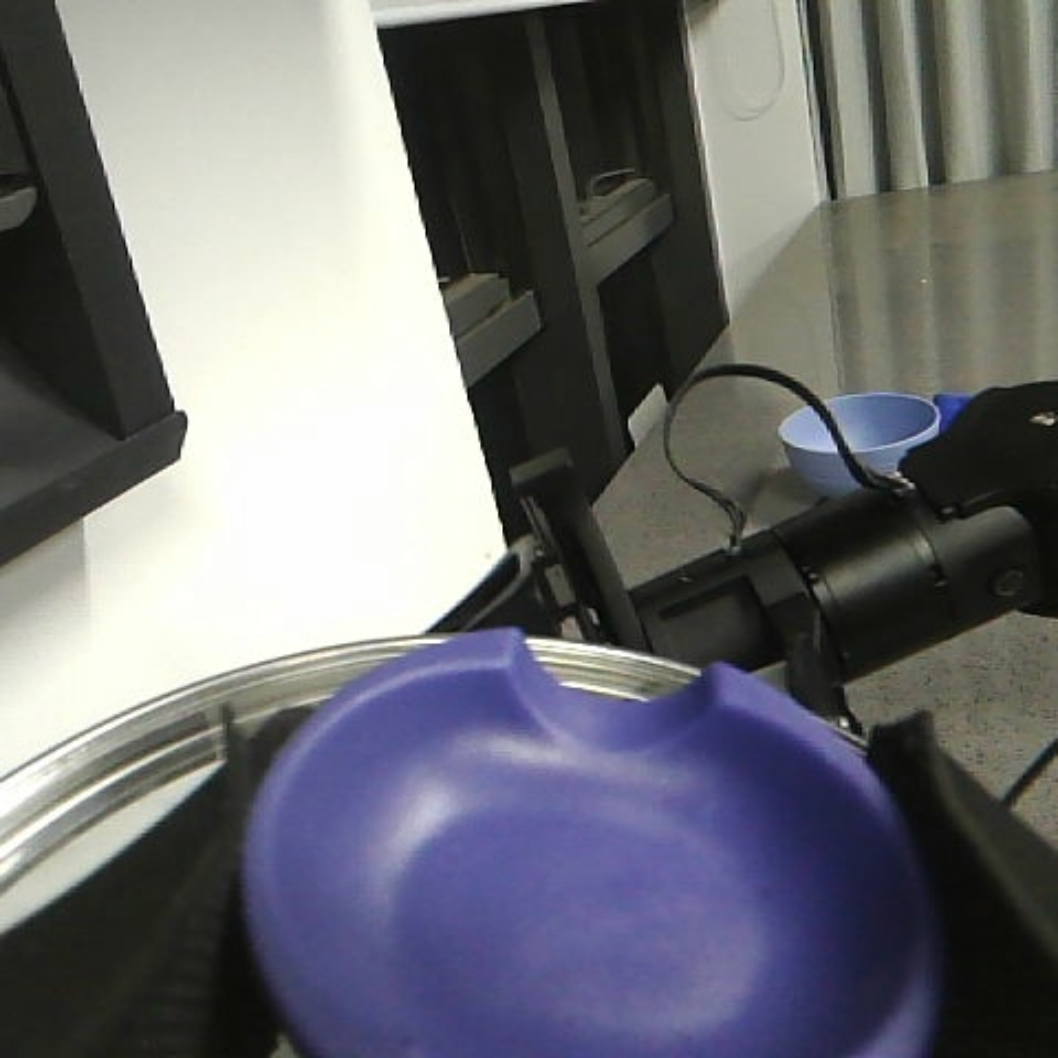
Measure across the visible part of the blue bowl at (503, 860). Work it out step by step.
Actual size ≈ 5.2 cm
Edges: (247, 844), (909, 844)
Apparent size = 909 - 247 = 662 px
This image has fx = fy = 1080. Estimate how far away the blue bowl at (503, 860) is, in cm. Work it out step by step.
Depth = focal length * actual size / apparent size = 1080 * 5.2 / 662 = 8.5 cm
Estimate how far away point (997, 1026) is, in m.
0.077
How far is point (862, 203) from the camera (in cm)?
242.1
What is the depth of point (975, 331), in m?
1.421
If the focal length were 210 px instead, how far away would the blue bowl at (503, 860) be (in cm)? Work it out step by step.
Depth = focal length * actual size / apparent size = 210 * 5.2 / 662 = 1.6 cm
